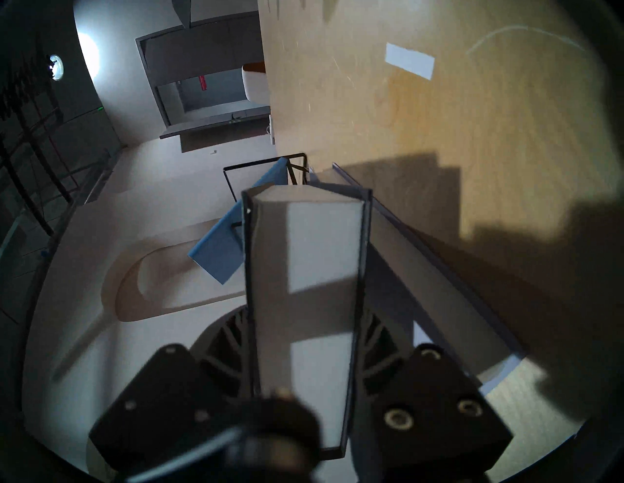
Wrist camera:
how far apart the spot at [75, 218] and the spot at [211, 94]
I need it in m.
~4.26 m
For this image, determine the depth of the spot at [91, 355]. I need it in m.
The depth is 1.23 m.
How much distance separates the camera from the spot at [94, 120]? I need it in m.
Close to 3.39 m.
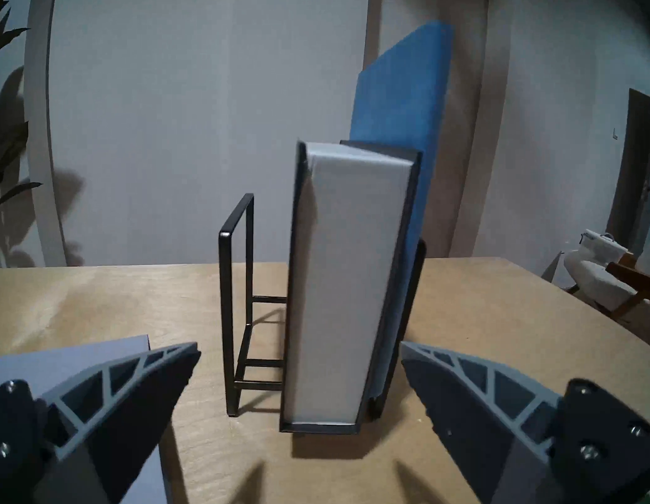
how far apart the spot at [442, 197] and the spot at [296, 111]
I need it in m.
~1.00 m
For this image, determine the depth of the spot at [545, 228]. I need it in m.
The depth is 1.81 m.
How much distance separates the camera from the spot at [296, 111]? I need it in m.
Close to 1.17 m.
